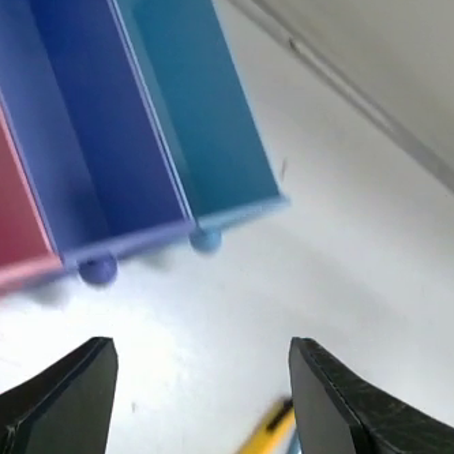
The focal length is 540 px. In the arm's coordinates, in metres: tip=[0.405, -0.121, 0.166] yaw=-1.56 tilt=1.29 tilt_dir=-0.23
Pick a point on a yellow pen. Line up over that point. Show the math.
Yellow pen: pixel (277, 421)
Going straight down, the gripper lands at: (15, 397)
Gap right in the image ~ 0.171 m
Gap up in the image ~ -0.006 m
Image right, in the arm's axes = (cos(yaw), sin(yaw)) = (cos(-1.56), sin(-1.56)) = (0.011, -1.000)
Image up, in the arm's axes = (-sin(yaw), cos(yaw)) = (1.000, 0.011)
Move = gap right * image right + gap up * image up = 0.171 * (0.011, -1.000) + (-0.006) * (1.000, 0.011) = (-0.004, -0.171) m
Goal = tip + move = (0.405, -0.121) + (-0.004, -0.171) = (0.401, -0.292) m
Distance to move = sqrt((-0.004)**2 + (-0.171)**2) = 0.171 m
Lined up already (within 0.02 m)? 0.171 >= 0.02, so no
